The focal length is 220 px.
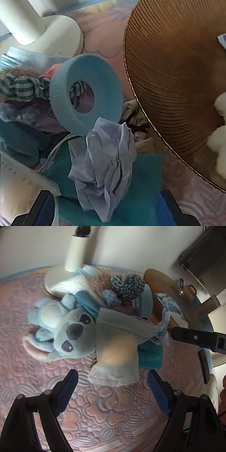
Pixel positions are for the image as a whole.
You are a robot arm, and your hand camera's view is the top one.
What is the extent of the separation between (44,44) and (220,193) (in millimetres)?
279

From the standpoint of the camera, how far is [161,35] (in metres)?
0.214

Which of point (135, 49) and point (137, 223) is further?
point (135, 49)

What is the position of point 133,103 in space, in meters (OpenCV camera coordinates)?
(0.020, -0.009, 0.215)

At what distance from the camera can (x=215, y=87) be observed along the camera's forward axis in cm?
21.4

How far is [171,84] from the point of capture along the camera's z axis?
0.204 m

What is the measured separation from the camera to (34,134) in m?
0.206

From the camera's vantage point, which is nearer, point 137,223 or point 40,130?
point 137,223

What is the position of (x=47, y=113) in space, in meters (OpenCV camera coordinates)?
(-0.059, -0.001, 0.195)

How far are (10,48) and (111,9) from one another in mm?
158

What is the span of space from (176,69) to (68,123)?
125 millimetres

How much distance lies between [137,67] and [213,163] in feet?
0.324

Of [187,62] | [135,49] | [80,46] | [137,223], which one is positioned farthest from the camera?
[80,46]

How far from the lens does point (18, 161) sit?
194mm

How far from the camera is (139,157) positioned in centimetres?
18.2

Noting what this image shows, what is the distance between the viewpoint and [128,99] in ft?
0.758

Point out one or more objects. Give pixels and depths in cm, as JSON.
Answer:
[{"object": "ribbed amber bowl", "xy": [172, 36], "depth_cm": 22.3}, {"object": "teal towel", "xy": [129, 225], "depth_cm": 16.5}, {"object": "crumpled lilac cloth", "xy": [104, 168], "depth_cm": 13.6}]

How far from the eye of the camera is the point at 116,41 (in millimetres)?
270
